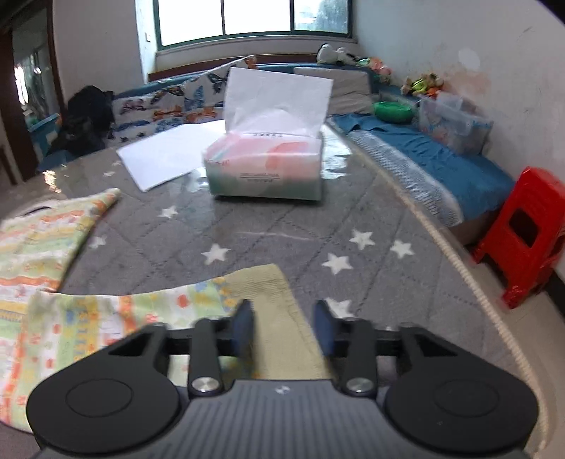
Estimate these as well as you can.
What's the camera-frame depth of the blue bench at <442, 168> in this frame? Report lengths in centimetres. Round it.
The camera is 103 cm from the blue bench at <442, 168>.
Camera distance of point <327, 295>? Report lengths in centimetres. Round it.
The camera is 18 cm from point <327, 295>.
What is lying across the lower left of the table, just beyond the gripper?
A multicoloured striped cloth.
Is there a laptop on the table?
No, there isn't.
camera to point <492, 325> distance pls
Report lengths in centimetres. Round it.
Its depth is about 15 cm.
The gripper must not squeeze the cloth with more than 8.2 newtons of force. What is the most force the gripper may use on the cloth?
The gripper may use at most 8.2 newtons.
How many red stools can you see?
One.
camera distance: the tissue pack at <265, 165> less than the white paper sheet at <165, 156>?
yes
